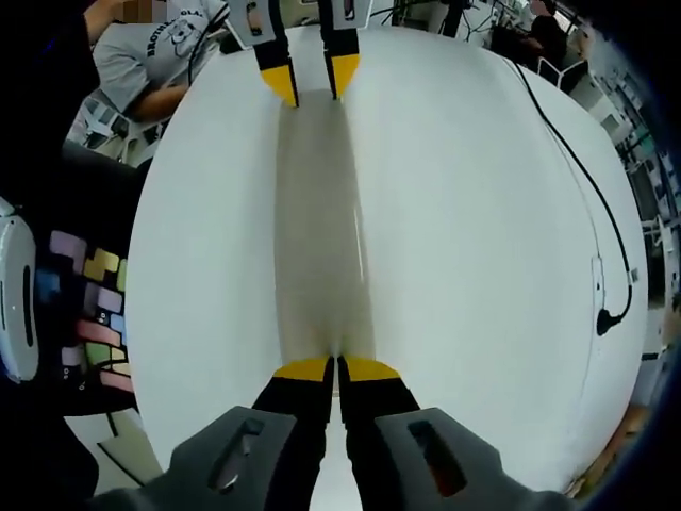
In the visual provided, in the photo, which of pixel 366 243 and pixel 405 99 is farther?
pixel 405 99

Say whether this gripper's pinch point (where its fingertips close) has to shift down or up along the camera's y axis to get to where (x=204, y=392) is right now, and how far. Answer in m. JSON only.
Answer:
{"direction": "down", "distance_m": 0.061}

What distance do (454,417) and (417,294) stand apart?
0.114 meters

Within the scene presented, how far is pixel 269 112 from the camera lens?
18.9cm

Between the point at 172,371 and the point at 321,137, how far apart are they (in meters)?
0.236

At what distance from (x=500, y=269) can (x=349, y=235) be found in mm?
131

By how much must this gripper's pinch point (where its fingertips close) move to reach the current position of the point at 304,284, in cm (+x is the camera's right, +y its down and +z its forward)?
(-3.1, -3.8, 0.2)

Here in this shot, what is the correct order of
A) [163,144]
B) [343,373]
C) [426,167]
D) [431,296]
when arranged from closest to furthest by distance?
[343,373] < [431,296] < [426,167] < [163,144]

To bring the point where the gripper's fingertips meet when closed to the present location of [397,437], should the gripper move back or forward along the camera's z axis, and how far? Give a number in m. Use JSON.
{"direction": "back", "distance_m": 0.084}

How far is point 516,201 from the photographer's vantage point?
16.2cm

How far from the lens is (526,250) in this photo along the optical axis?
153mm

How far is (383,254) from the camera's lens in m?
0.156

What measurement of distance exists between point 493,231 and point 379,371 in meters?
0.152

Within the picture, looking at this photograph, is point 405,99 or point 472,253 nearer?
point 472,253

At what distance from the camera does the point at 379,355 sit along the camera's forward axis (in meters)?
0.143

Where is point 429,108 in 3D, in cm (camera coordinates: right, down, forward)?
(9.6, -15.5, 18.5)

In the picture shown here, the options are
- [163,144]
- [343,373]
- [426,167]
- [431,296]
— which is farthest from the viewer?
[163,144]

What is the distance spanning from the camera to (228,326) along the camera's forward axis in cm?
14.9

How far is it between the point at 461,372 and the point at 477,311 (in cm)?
4.9

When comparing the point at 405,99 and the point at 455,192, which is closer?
the point at 455,192

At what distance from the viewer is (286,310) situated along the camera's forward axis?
0.129m

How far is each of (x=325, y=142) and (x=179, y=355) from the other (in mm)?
213

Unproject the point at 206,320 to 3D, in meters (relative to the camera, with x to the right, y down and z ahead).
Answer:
(-0.104, 0.052, 0.150)

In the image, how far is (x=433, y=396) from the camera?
134 mm

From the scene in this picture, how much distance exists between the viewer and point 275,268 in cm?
15.4

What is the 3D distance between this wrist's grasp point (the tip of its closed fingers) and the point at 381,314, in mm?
31

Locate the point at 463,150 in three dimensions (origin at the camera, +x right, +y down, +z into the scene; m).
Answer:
(0.120, -0.100, 0.174)
